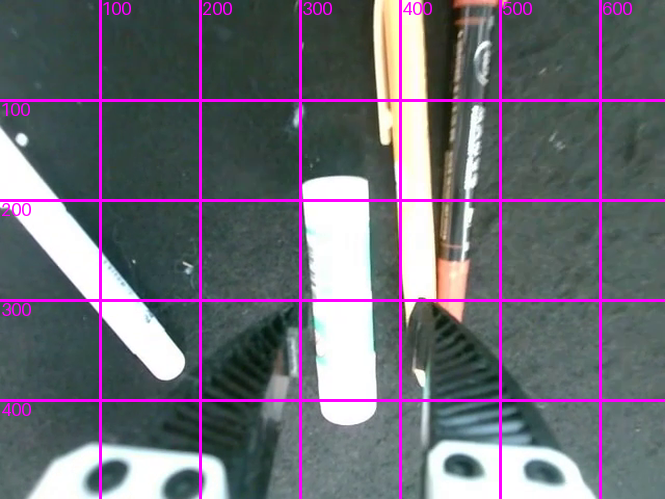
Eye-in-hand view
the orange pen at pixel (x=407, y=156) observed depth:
154 millimeters.
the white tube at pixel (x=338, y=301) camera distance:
145 millimeters.
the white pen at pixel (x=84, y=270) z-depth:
162 millimeters.
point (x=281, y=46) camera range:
151 millimeters.
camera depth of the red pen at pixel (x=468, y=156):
157 millimeters.
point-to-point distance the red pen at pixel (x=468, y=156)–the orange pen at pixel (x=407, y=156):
21 millimeters.
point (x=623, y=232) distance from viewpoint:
177 millimeters.
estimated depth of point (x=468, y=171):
158 millimeters.
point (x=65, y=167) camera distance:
157 millimeters.
